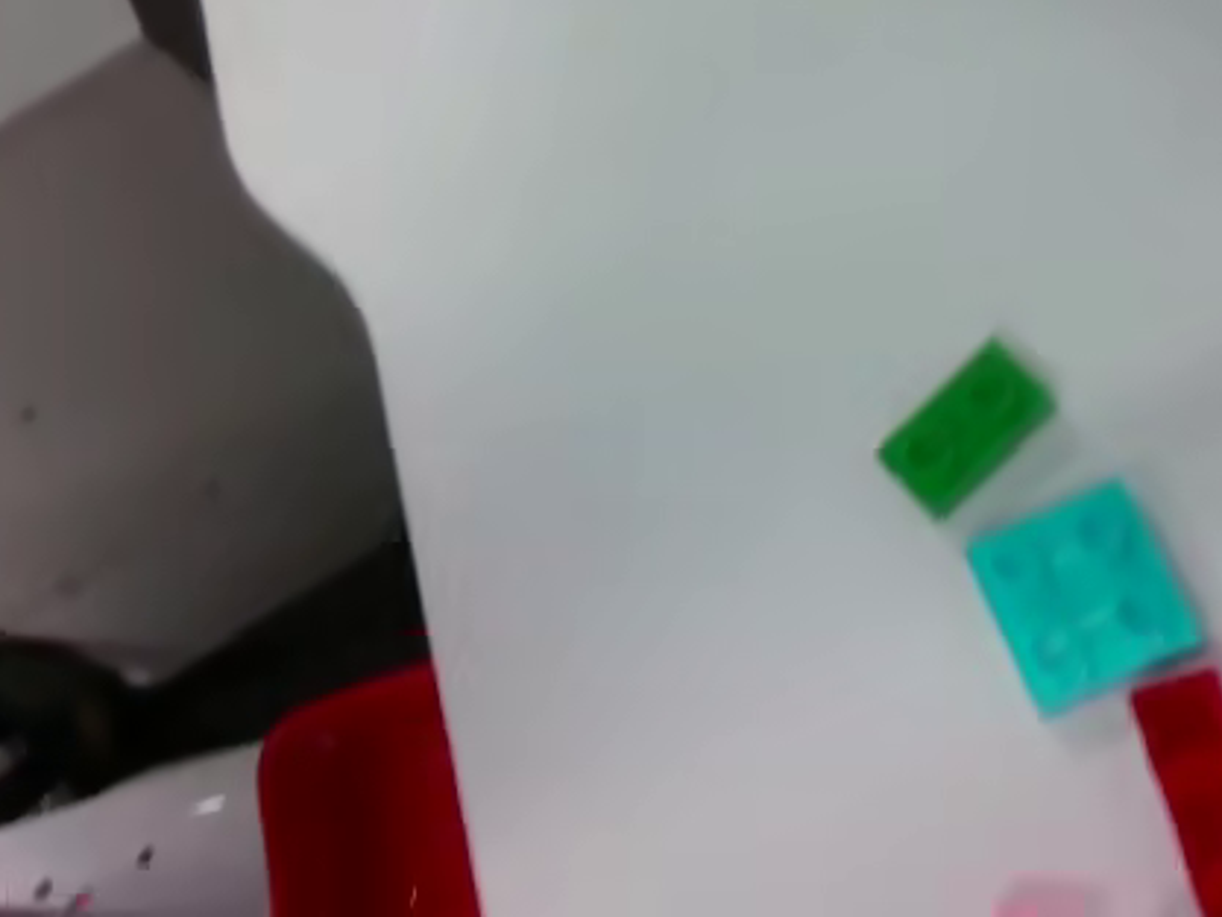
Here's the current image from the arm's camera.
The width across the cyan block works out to 3.1 centimeters.
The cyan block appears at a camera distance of 30.8 centimeters.
